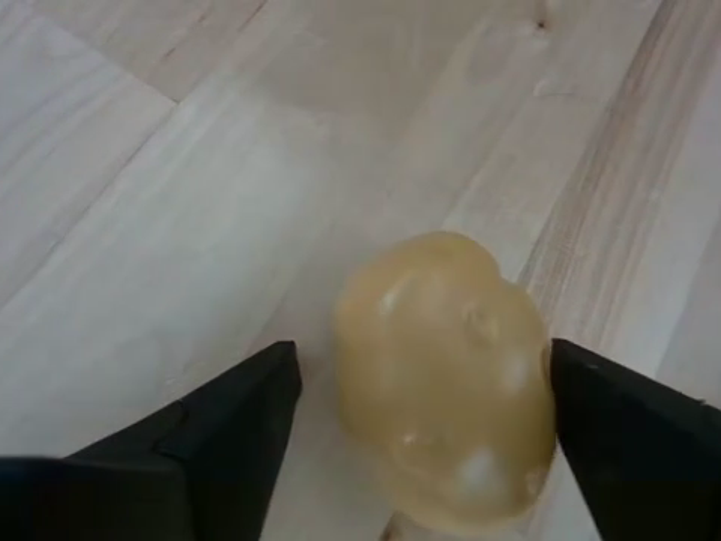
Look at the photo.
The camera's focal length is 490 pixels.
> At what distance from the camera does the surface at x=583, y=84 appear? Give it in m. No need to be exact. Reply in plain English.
In this image, the depth of the surface at x=583, y=84 is roughly 0.14 meters.
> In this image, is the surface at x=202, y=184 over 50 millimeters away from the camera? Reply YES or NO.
YES
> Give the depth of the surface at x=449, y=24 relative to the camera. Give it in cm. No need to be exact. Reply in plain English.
From the viewpoint of this photo, the surface at x=449, y=24 is 13 centimeters away.
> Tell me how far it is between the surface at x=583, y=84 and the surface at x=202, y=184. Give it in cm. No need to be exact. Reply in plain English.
As the crow flies, the surface at x=583, y=84 to the surface at x=202, y=184 is 11 centimeters.
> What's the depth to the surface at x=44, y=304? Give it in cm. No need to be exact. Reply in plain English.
The depth of the surface at x=44, y=304 is 10 centimeters.
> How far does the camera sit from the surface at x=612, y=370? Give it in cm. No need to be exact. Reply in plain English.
Looking through the camera, the surface at x=612, y=370 is about 8 centimeters away.
